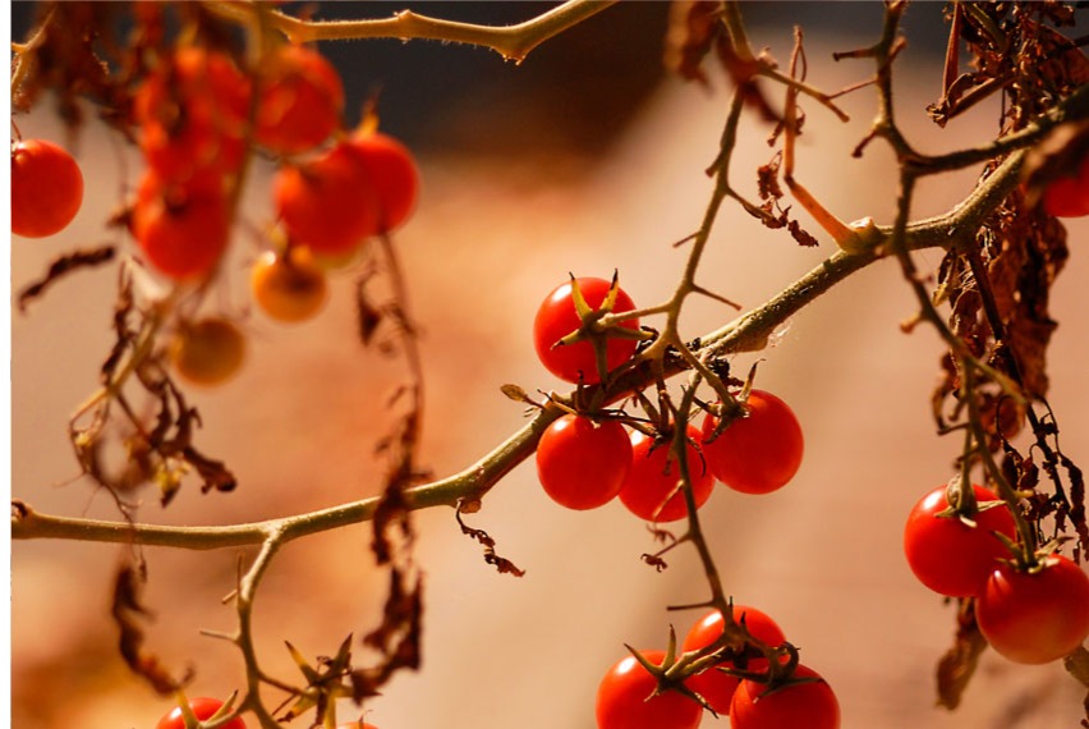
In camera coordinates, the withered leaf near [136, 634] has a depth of 0.443 metres.
